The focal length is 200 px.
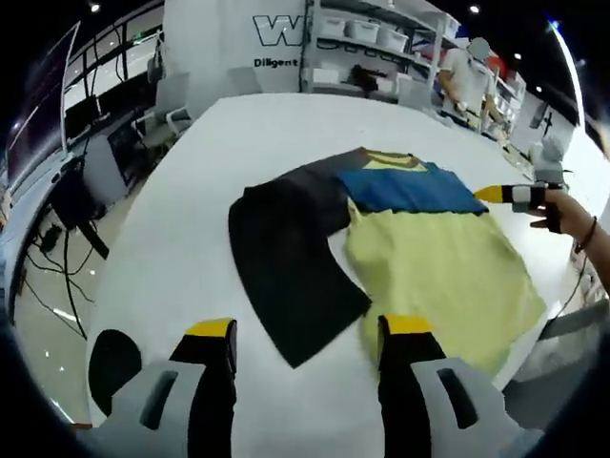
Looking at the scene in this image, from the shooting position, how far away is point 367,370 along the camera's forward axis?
200 mm

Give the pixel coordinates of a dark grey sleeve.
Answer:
(287, 262)

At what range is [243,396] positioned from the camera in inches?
6.30

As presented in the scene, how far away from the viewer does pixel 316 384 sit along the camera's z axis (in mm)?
185

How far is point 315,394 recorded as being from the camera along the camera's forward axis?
0.17 m

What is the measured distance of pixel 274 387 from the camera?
0.18 metres

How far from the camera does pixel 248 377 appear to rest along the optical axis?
181mm

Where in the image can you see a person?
[472, 75]

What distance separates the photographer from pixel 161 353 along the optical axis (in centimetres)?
17.2

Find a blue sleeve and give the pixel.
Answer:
(405, 189)

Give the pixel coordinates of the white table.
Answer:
(191,190)
